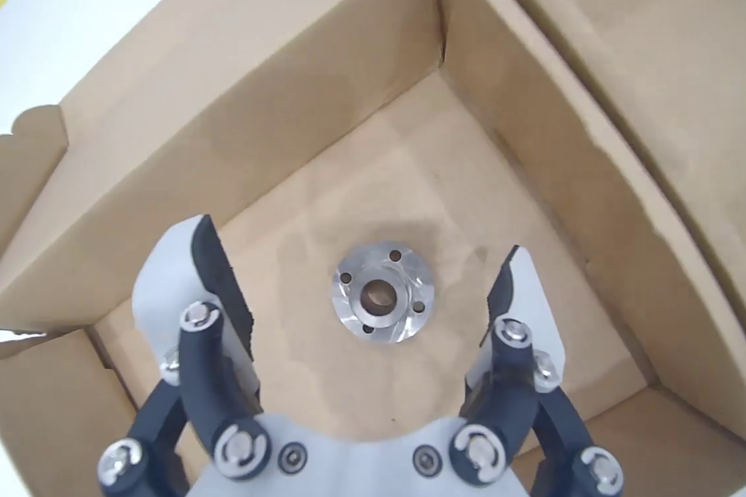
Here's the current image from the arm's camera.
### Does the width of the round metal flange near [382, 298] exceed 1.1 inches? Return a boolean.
True

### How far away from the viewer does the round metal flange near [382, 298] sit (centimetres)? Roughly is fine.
I'd estimate 16 centimetres.

